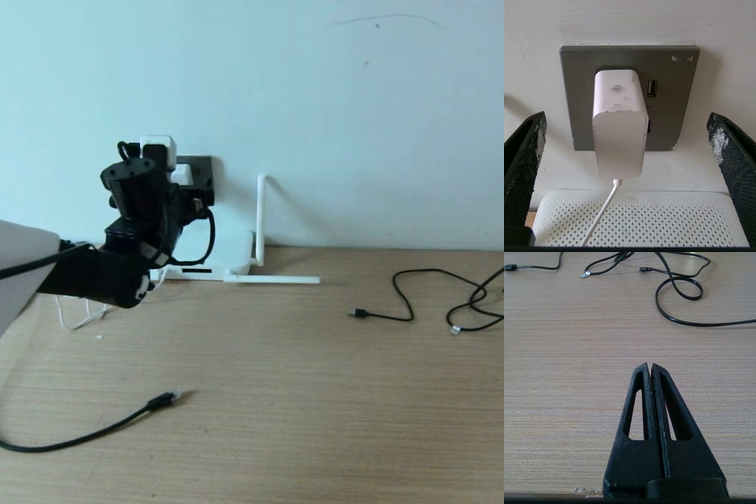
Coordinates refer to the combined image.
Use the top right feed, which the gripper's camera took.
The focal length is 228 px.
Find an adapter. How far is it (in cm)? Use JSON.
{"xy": [619, 124], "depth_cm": 12.1}
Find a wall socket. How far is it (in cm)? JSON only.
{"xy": [681, 101], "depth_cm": 16.3}
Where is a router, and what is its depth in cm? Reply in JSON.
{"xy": [643, 217], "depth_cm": 23.0}
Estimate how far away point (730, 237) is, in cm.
20.9
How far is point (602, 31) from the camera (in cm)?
14.2
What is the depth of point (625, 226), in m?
0.223
